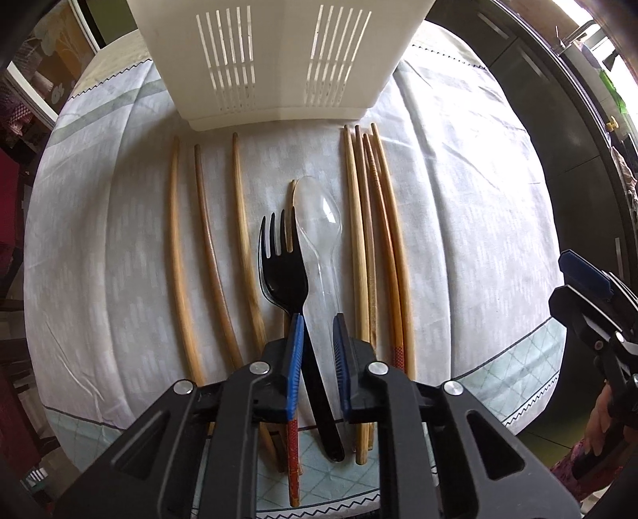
For point (514, 375) versus point (343, 324), the deeper object is point (514, 375).
Point (414, 185) lies at a distance from point (264, 174) of about 104 mm.
In this image, the depth of point (343, 241) is roughly 150 mm.
Along the camera's viewing axis, point (264, 174) is 148 mm out.
The image puts point (320, 272) at a depth of 145 mm.
Measured from the camera, point (414, 185) is 162 mm away.
The z-distance from the camera to point (304, 221) is 148 mm.
